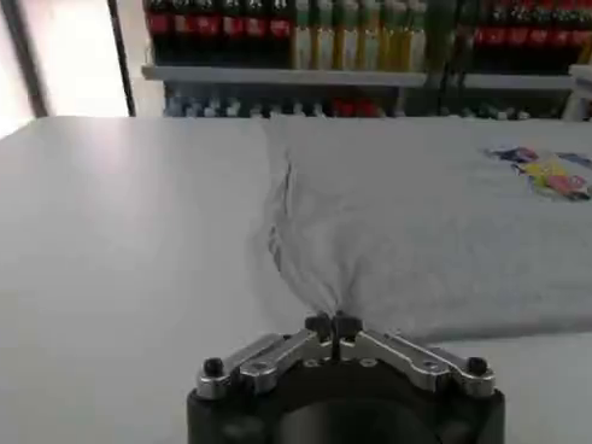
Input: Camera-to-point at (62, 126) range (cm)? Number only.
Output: 51.2
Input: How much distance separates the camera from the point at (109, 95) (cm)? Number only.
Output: 185.5
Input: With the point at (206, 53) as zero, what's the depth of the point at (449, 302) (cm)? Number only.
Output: -100.0
